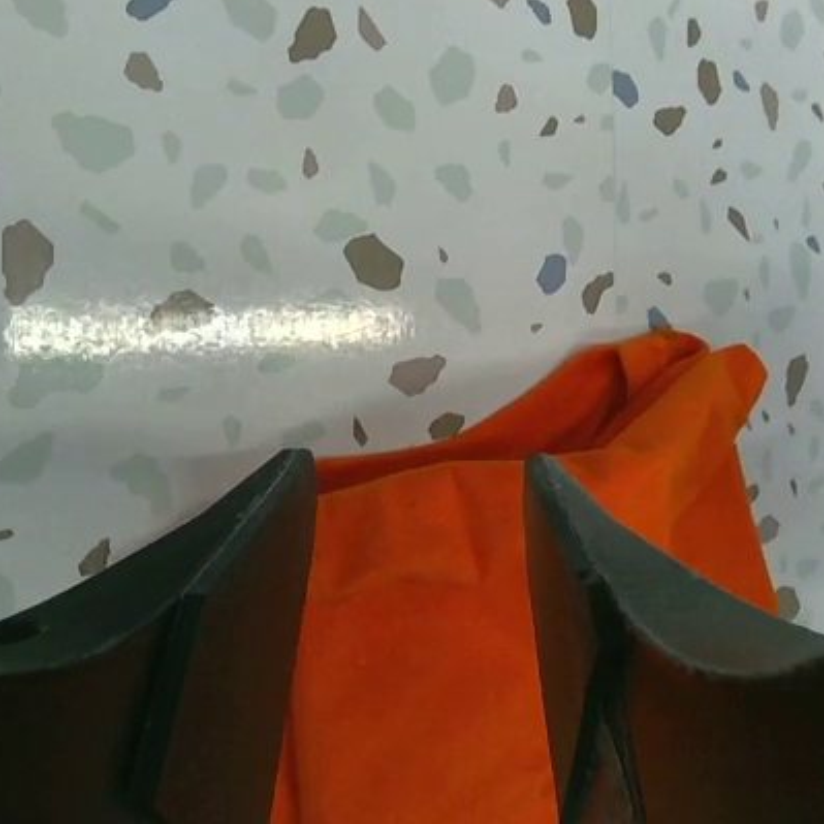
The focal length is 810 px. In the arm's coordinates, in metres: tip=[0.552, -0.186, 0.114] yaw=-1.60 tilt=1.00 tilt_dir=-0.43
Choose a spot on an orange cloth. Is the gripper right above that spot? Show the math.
Orange cloth: at (418, 711)
Going straight down, the gripper lands at: (251, 434)
Offset right in the image ≈ 0.040 m
Offset up in the image ≈ -0.077 m
Image right, in the arm's axes = (cos(yaw), sin(yaw)) = (cos(-1.60), sin(-1.60)) = (-0.029, -1.000)
Image up, in the arm's axes = (-sin(yaw), cos(yaw)) = (1.000, -0.029)
Move = offset right × image right + offset up × image up = 0.040 × (-0.029, -1.000) + (-0.077) × (1.000, -0.029) = (-0.078, -0.038) m
Goal = tip + move = (0.552, -0.186) + (-0.078, -0.038) = (0.474, -0.224) m
Distance to move = √((-0.078)² + (-0.038)²) = 0.087 m
Lined up (within 0.02 m)? 0.087 ≥ 0.02, so no
